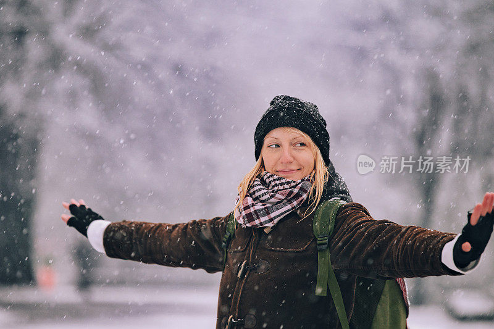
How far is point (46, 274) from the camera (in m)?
10.604
